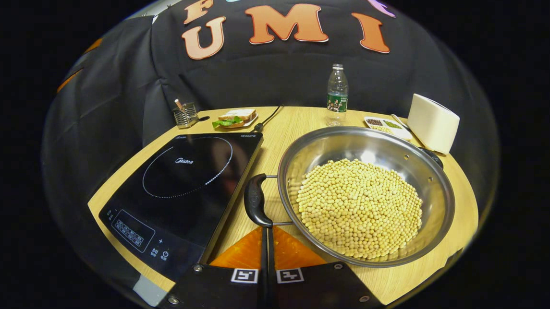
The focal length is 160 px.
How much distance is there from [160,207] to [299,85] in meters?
0.697

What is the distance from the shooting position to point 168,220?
14.5 cm

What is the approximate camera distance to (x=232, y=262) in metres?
0.076

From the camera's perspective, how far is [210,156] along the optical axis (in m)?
0.264

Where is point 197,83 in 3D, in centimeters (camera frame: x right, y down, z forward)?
(-40.8, -44.4, 67.0)

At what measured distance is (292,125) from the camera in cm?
47.1

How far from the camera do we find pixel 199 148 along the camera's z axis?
11.33 inches

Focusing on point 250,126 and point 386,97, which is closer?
point 250,126

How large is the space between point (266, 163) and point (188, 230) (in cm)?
21.1

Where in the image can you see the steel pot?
(433, 186)

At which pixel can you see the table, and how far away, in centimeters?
(293, 121), 50.1 centimeters

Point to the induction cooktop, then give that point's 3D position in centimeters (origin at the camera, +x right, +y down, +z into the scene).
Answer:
(183,176), at (-15.0, 4.0, 21.8)

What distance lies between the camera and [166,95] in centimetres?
65.9

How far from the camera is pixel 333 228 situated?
6.68 inches

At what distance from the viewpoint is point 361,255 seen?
12.2cm

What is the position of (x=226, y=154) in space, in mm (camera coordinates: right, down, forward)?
(-87, -1, 266)

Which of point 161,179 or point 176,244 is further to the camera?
point 161,179

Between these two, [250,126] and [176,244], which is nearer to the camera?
[176,244]

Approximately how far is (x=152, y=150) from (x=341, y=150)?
54.9 cm

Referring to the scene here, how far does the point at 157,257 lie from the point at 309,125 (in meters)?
0.503
